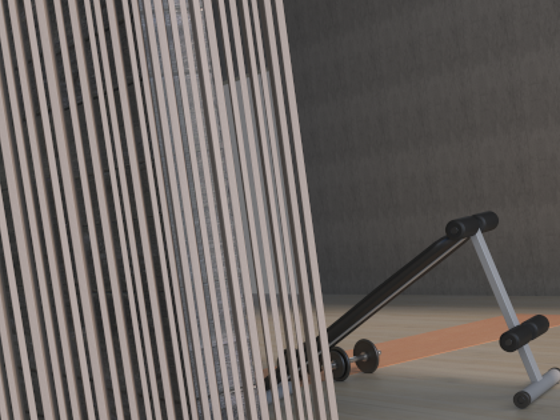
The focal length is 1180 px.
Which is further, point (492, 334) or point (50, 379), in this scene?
point (492, 334)

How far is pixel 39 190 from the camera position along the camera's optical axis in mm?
2339

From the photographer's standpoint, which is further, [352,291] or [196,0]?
[352,291]

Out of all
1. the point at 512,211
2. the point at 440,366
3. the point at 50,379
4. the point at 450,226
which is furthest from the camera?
the point at 512,211

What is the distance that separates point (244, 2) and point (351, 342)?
15.2 ft

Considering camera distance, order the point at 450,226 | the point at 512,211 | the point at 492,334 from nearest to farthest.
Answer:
the point at 450,226, the point at 492,334, the point at 512,211

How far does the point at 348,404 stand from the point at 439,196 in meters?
4.03

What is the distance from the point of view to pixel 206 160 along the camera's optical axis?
99.6 inches

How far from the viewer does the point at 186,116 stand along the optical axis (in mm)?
2514

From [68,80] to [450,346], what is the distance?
4293 millimetres

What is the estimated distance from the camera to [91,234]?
7.83 feet

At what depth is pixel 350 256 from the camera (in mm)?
9975

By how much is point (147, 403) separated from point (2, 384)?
1.03 feet

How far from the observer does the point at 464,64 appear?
27.8ft

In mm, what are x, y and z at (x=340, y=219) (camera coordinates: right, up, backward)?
(511, -83, -10026)

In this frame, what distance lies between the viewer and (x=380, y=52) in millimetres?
9281

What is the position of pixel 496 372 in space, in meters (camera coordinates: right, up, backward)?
(0.99, -0.74, -5.36)

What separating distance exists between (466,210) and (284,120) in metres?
6.14

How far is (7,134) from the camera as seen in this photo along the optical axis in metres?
2.31

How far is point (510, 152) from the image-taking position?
322 inches

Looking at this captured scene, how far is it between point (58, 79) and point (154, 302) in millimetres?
492

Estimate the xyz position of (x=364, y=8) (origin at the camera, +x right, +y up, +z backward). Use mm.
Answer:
(656, 1555, -9389)

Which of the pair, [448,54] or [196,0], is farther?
[448,54]
